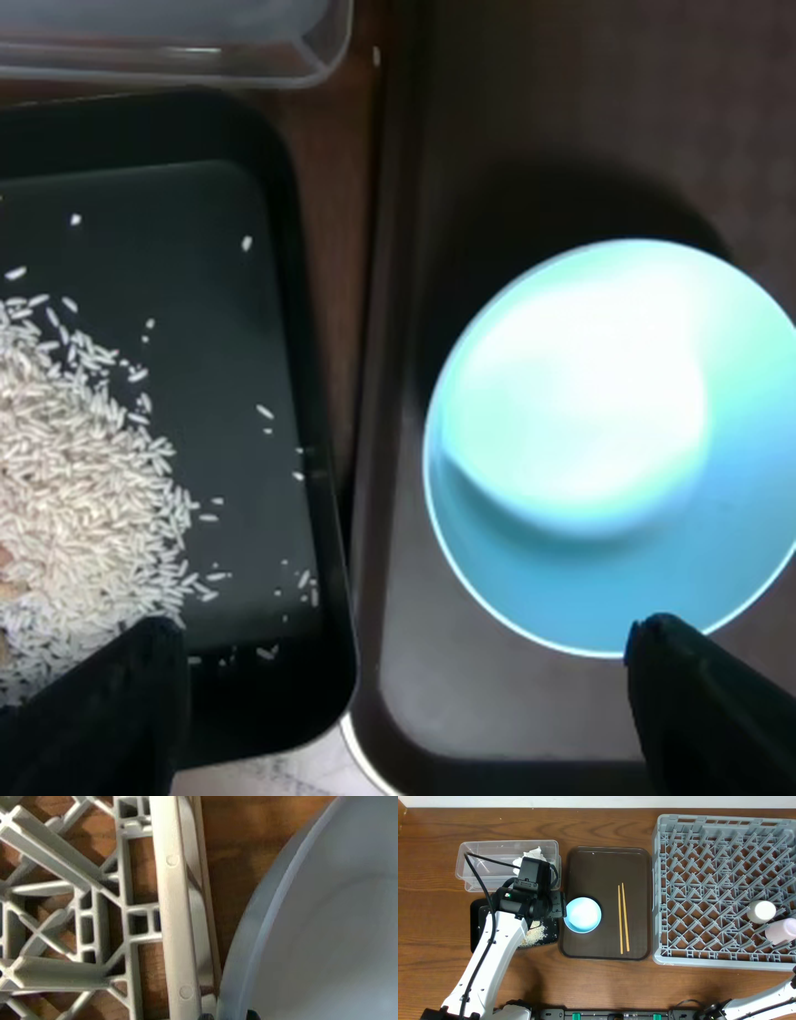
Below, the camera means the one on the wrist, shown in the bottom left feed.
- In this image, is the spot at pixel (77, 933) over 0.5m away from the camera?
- No.
